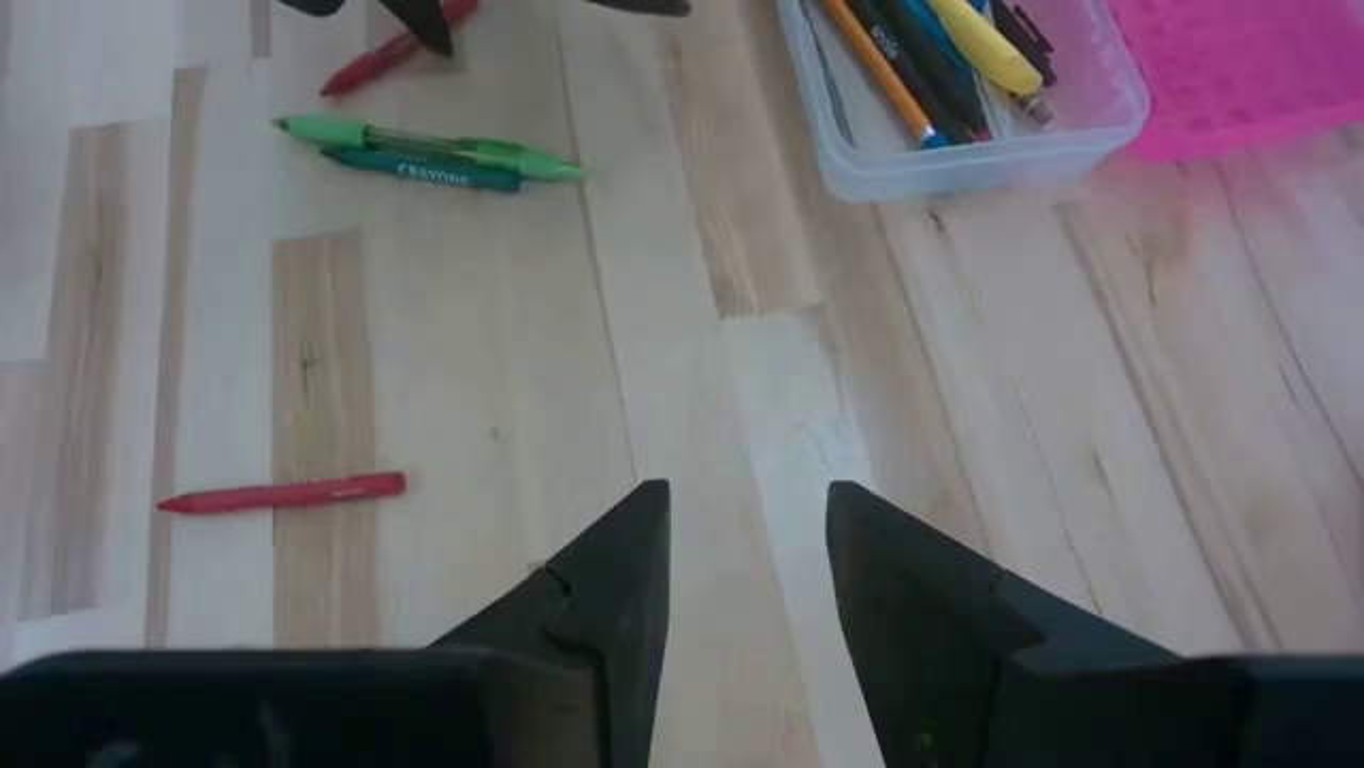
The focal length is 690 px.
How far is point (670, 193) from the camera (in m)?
0.300
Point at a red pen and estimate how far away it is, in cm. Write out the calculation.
Position in the image: (367, 487)
Endpoints: (161, 508), (407, 482)
Span in the image = √((407 - 161)² + (508 - 482)²) = 247 px
True span ≈ 9.0 cm
Distance from the camera = focal length · true span / span in the image = 690 · 9.0 / 247 = 25.1 cm
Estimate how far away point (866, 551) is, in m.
0.087
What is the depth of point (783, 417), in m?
0.267
